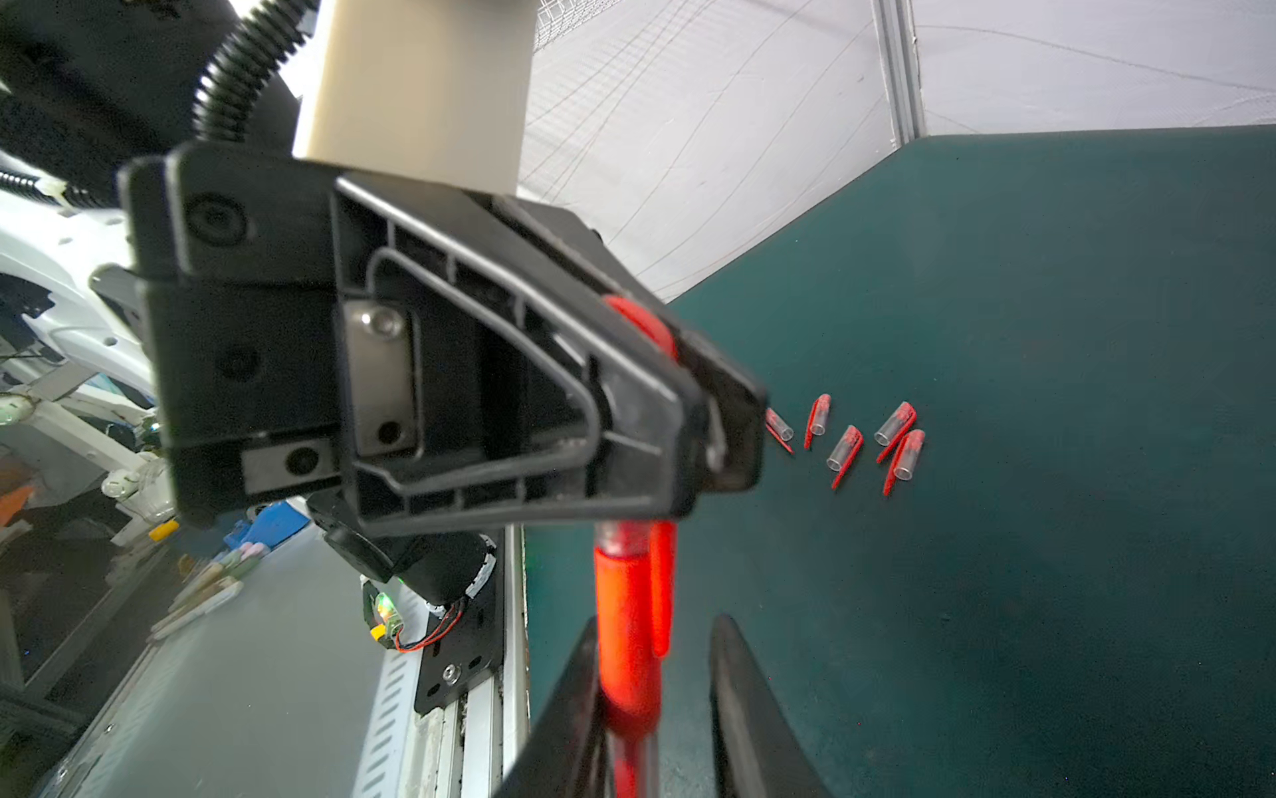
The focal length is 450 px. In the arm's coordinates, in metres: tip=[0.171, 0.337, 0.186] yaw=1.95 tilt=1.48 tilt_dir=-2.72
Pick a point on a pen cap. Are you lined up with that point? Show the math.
Pen cap: pixel (625, 601)
Spot straight below the gripper: (655, 644)
Error right in the image ≈ 0.009 m (measured parallel to the ground, though from here the point appears left of the landing spot)
Error up in the image ≈ -0.012 m (measured parallel to the ground, though from here the point appears above the landing spot)
Image right, in the arm's axes = (cos(yaw), sin(yaw)) = (cos(1.95), sin(1.95)) = (-0.370, 0.929)
Image up, in the arm's axes = (-sin(yaw), cos(yaw)) = (-0.929, -0.370)
Move = error right × image right + error up × image up = 0.009 × (-0.370, 0.929) + (-0.012) × (-0.929, -0.370) = (0.008, 0.013) m
New position = tip + move = (0.171, 0.337) + (0.008, 0.013) = (0.179, 0.350) m
Length of the move = √(0.008² + 0.013²) = 0.015 m
Lined up (within 0.02 m)? 0.015 < 0.02, so yes
